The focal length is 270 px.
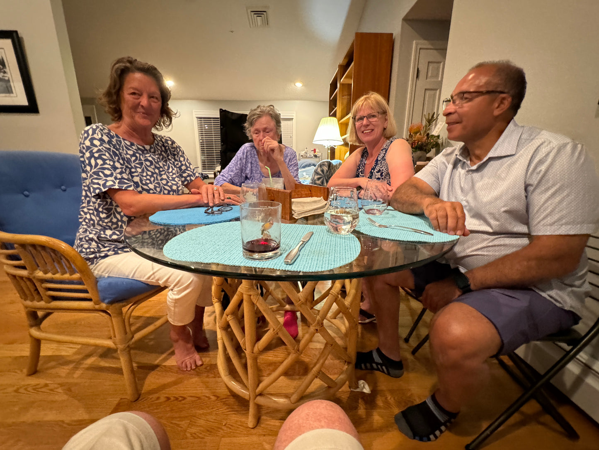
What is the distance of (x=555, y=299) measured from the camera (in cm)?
87

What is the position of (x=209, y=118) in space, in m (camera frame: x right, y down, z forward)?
(-2.52, -2.99, 7.54)

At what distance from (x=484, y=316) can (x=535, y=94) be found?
113cm

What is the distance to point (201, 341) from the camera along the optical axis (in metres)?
1.41

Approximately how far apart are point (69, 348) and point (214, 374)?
0.85 m

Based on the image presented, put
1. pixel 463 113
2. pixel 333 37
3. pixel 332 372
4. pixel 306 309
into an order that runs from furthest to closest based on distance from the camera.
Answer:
pixel 333 37, pixel 332 372, pixel 463 113, pixel 306 309

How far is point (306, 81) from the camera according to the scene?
6.48m

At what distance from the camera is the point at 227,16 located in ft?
14.5

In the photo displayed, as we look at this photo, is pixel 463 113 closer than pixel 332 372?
Yes

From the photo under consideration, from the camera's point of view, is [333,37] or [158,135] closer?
[158,135]

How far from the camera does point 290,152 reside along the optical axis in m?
2.11

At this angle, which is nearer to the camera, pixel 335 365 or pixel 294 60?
pixel 335 365

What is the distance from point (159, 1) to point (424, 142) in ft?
15.2

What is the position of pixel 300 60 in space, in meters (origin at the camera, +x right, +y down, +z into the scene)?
(0.02, -3.49, 5.69)

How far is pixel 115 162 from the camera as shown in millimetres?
1108

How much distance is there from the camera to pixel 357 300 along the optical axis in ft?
3.37

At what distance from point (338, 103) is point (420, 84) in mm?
1887

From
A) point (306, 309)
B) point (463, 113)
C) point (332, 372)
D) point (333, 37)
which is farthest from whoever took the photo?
point (333, 37)

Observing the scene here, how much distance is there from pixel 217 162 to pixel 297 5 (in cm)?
499

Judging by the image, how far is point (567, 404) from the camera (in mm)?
1135

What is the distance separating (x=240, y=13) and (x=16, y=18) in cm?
305

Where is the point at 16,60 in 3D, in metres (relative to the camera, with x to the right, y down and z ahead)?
(-2.39, -1.38, 2.26)

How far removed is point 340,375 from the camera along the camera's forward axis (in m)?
1.07
